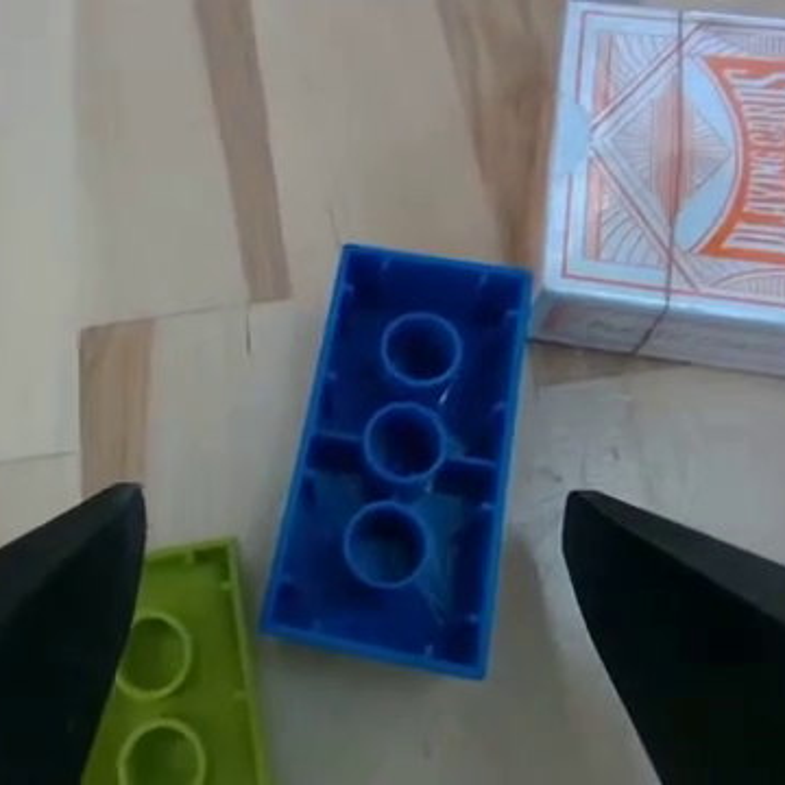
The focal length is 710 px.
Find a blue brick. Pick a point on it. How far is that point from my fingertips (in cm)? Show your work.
Where the fingertips would meet: at (360, 516), depth ≈ 10.9 cm
Blue brick: at (400, 491), depth ≈ 10.8 cm
Ahead = object depth - fingertip depth = 10.8 - 10.9 = -0.1 cm
Right of the fingertips ≈ 0.6 cm
Down from the fingertips ≈ -0.4 cm
Total distance = √(ahead² + right² + down²) = √((-0.1)² + 0.6² + (-0.4)²) = 0.7 cm
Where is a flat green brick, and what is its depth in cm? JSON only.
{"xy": [164, 698], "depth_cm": 11.1}
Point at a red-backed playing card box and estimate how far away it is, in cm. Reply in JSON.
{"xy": [781, 197], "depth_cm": 12.2}
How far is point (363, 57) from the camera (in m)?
0.164
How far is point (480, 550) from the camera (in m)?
0.103
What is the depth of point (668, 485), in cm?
12.6
